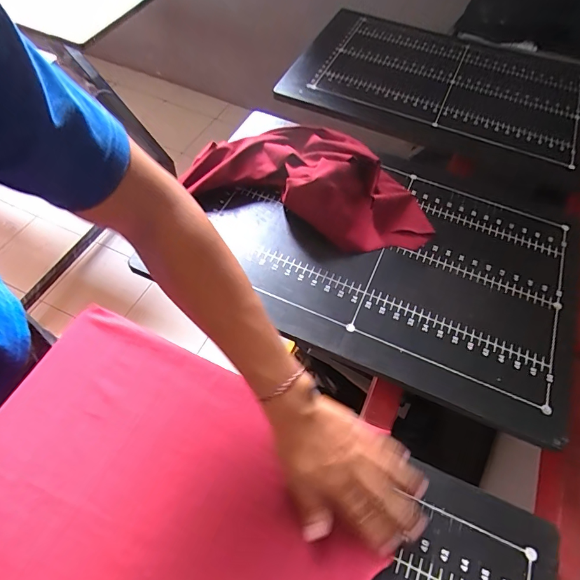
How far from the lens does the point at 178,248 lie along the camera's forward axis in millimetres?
366

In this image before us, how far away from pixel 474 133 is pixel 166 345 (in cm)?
71.8

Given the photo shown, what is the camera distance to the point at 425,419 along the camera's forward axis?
66.7 cm

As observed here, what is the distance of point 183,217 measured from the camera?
35.9cm

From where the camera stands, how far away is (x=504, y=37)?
3.413ft

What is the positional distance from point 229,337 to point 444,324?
1.000 ft

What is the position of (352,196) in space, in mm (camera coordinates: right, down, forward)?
(95, -141, 618)

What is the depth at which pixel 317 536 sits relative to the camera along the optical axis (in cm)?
39.7

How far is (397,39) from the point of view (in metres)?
1.015

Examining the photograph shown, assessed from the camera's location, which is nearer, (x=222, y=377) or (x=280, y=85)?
(x=222, y=377)

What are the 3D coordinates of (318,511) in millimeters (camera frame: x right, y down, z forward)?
(28, 218, 403)

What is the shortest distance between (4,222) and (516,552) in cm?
209.8

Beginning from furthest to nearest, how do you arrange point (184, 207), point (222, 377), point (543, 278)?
point (543, 278) → point (222, 377) → point (184, 207)

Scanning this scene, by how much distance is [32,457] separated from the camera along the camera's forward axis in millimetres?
429

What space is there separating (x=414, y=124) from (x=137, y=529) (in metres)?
0.795

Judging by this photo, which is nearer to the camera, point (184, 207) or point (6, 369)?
point (184, 207)

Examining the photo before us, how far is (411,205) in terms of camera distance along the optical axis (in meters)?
0.644

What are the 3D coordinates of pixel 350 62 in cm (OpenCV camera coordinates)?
(14.4, -54.4, 97.8)

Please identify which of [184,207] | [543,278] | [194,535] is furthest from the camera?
[543,278]

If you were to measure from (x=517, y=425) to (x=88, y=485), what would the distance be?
477mm

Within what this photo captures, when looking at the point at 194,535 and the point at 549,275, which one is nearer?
the point at 194,535

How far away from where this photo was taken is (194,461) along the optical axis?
1.430ft

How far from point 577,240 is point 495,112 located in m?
0.391
